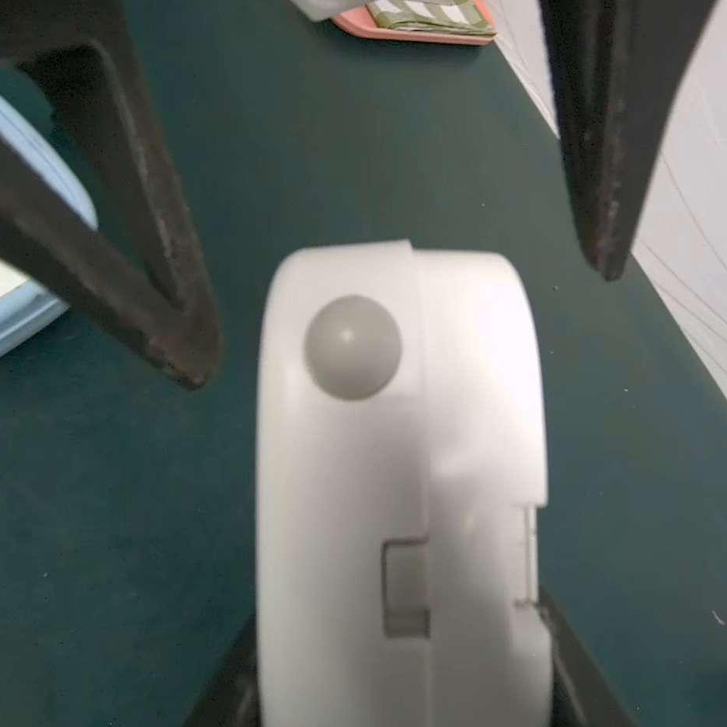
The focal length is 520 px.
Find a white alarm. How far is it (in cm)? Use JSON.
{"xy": [401, 426], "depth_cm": 7.2}
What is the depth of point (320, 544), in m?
0.07
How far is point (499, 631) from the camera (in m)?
0.07
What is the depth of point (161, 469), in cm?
22.0
